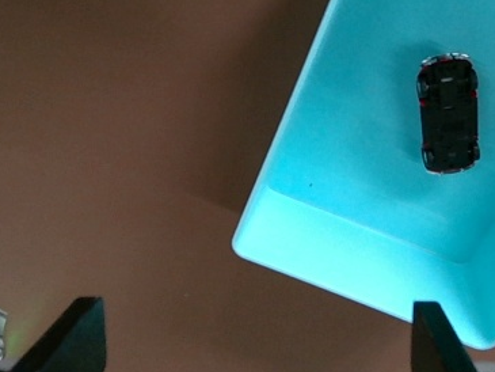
* **the red beetle toy at (446, 116) left-right offset:** 0.14 m right
* **the red beetle toy at (446, 116) offset above or below gripper aim (wrist camera):** 0.03 m up
